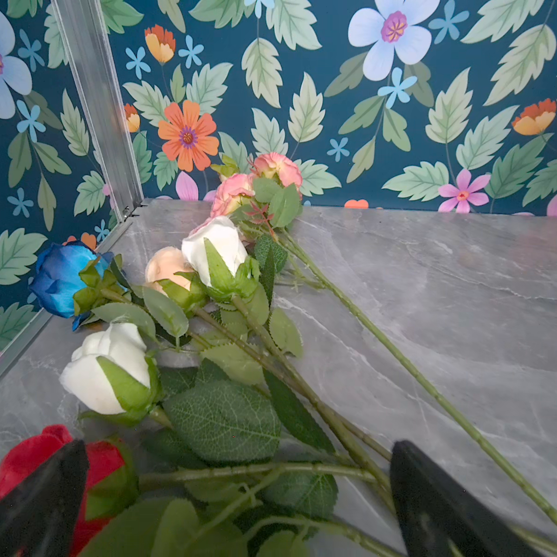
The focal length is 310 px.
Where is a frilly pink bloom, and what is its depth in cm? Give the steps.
Location: (235, 188)
Endpoints: (211, 210), (252, 176)
Size in pixels = √((252 − 211)² + (210 − 176)²) = 53 px
Physical size ≈ 5.9 cm
Distance = focal length × physical size ÷ size in pixels = 310 × 5.9 ÷ 53 = 34.5 cm
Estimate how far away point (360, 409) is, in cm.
20.7
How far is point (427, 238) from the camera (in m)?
0.355
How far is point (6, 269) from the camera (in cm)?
32.5
